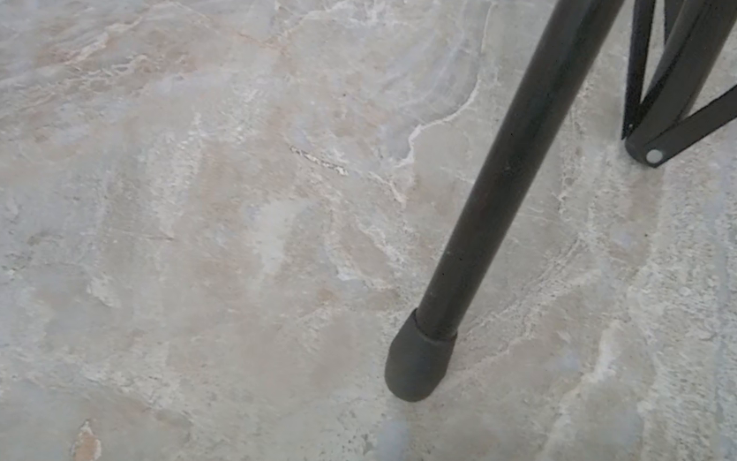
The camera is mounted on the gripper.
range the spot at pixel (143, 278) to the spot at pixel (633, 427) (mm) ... 174
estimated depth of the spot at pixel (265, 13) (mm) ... 326
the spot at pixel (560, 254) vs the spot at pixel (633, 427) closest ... spot at pixel (633, 427)
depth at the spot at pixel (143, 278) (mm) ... 221
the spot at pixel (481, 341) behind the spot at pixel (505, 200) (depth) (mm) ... 54
